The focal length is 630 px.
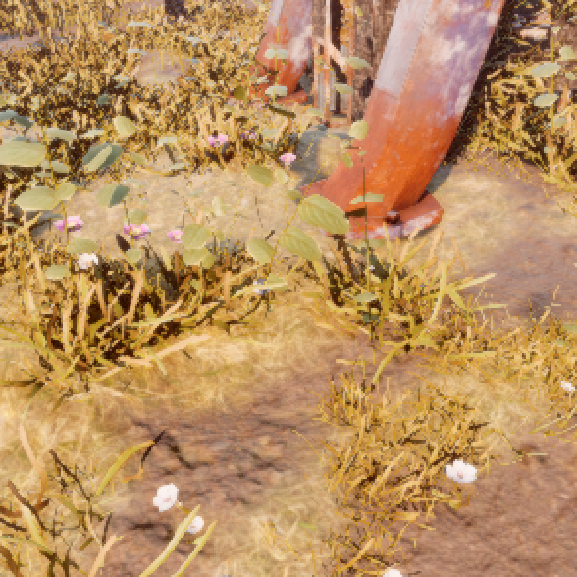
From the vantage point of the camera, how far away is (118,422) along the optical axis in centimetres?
682

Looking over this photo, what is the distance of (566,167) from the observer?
11.5m

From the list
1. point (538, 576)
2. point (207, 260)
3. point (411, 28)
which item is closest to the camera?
point (538, 576)

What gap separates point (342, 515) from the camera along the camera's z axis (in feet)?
18.2

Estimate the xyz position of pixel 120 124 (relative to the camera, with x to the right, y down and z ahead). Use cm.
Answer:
(-201, -195, 752)

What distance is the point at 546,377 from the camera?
684cm

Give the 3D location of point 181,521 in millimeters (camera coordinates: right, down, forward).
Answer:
(-933, 2035, 5408)

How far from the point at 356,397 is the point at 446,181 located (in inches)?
289

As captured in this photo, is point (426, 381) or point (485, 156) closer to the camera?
point (426, 381)

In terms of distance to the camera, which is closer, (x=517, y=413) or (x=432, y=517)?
(x=432, y=517)

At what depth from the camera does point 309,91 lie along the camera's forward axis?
18.9 m

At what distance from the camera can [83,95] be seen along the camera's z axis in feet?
60.2

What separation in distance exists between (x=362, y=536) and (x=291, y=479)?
862 mm

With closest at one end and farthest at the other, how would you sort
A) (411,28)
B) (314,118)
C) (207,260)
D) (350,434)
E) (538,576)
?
1. (538,576)
2. (350,434)
3. (207,260)
4. (411,28)
5. (314,118)

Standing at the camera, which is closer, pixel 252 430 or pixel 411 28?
pixel 252 430

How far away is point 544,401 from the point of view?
6.79 meters

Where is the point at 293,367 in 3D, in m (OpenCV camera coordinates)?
(0.06, 1.03, 8.02)

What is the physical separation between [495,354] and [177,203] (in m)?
7.42

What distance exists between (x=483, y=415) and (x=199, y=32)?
64.0ft

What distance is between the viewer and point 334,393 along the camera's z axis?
272 inches

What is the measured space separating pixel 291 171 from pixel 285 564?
8.95 m

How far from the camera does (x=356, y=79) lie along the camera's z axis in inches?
532

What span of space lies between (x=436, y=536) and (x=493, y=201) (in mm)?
7809
